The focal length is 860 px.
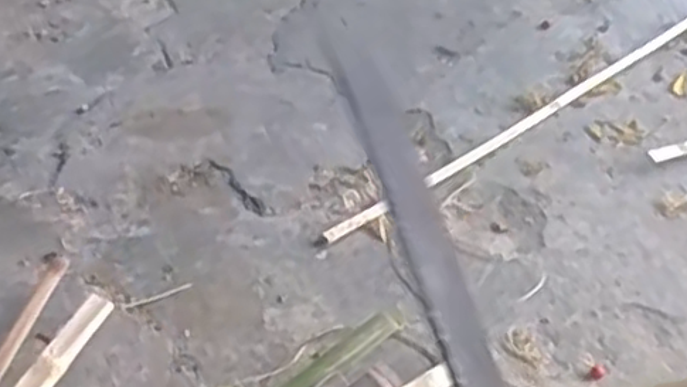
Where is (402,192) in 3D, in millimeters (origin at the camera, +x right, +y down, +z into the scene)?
(27, -1, 401)

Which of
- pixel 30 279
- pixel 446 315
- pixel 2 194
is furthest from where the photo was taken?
pixel 2 194

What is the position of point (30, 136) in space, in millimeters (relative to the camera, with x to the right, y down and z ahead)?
(-495, -90, 1339)

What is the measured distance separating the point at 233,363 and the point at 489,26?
104.5 cm

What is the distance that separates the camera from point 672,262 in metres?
1.221

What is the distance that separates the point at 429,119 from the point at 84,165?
1.859 ft

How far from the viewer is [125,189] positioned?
1.242m

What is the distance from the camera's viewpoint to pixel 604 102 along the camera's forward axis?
1.571 metres

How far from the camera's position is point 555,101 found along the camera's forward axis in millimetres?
1554

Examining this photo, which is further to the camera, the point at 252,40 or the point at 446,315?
the point at 252,40

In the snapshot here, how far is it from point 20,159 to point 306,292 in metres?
0.523

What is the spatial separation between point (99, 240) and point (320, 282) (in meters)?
0.302

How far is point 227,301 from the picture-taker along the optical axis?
1.072 meters

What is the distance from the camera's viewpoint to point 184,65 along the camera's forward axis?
1.547 meters

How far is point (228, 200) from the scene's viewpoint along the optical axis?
1.229 meters

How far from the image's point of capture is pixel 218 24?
167.6 cm

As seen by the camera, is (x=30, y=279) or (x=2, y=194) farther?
(x=2, y=194)

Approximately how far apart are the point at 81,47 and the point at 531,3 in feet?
3.183

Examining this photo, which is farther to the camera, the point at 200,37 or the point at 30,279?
the point at 200,37

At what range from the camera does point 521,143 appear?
1428 millimetres

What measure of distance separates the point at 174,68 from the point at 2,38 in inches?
14.19

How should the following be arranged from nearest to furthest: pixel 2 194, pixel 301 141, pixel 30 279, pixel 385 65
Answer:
1. pixel 30 279
2. pixel 2 194
3. pixel 301 141
4. pixel 385 65

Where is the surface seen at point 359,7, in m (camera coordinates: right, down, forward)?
(0.032, -0.388, 1.811)
